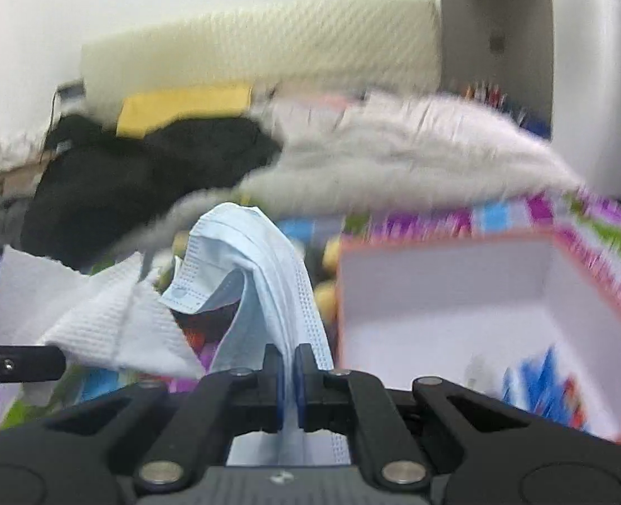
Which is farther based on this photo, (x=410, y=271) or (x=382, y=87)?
(x=382, y=87)

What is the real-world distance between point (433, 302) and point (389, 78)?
1653mm

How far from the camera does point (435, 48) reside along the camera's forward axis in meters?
1.86

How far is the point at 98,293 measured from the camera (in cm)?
21.1

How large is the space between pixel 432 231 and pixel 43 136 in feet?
6.11

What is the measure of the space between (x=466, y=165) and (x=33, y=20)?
2242 mm

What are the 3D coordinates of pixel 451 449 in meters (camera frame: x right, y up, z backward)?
(0.026, -0.036, -0.066)

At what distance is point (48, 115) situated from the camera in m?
1.82

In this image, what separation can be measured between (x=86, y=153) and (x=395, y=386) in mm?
748

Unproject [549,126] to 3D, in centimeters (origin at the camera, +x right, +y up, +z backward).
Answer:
(115.7, 59.9, -168.5)

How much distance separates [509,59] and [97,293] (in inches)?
90.29

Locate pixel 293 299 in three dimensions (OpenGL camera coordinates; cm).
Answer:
(-0.6, -1.7, -15.0)

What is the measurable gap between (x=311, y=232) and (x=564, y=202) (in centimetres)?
57.6

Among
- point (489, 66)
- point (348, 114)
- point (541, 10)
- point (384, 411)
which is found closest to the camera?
point (384, 411)

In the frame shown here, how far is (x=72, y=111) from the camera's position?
5.840 ft

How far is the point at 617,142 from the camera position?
5.674ft

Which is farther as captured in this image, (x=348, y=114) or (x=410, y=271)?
(x=348, y=114)

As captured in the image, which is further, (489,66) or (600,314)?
(489,66)

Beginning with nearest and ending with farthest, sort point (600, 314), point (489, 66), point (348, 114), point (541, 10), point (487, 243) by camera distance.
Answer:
point (600, 314) < point (487, 243) < point (348, 114) < point (541, 10) < point (489, 66)

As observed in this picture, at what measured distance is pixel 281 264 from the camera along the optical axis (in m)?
0.16

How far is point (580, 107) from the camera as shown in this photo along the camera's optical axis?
162.6cm

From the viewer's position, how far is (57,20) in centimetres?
164.5

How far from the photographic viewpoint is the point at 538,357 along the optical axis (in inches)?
17.95
